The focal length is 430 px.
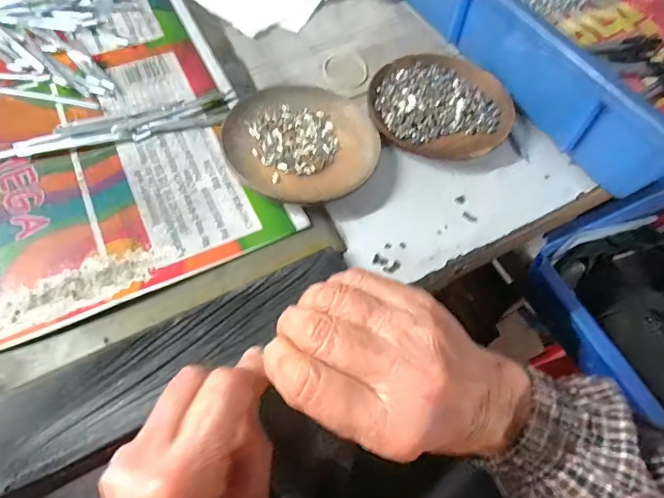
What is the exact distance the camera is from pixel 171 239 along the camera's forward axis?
0.289 meters

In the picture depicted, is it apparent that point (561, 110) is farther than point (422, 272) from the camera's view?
Yes

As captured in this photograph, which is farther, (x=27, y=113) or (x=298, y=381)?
(x=27, y=113)

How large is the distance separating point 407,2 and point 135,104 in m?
0.283

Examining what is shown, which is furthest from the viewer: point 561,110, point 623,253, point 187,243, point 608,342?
point 623,253

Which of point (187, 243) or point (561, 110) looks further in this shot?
point (561, 110)

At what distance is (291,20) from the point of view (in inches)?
16.31

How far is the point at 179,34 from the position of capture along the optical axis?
39.1 cm

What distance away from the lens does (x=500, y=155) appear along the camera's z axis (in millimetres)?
343

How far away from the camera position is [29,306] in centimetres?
26.0

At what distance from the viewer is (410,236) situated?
304mm

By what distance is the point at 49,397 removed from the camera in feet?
0.755

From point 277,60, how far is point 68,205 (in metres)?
0.213

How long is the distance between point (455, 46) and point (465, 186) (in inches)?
6.22

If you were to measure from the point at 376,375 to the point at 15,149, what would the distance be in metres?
0.314

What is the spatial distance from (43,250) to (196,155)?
0.395 feet

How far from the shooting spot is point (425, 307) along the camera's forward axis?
0.609ft

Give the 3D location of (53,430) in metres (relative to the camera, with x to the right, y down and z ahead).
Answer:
(-0.143, 0.094, 0.222)

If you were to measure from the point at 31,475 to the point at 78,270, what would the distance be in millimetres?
116

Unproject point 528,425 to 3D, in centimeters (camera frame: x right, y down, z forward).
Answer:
(9.3, 8.4, 20.4)

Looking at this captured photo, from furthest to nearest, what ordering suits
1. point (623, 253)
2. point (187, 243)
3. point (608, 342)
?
point (623, 253), point (608, 342), point (187, 243)

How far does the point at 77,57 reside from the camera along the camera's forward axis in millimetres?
364

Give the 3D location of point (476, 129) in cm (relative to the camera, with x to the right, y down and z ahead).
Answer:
(11.6, -9.6, 34.6)
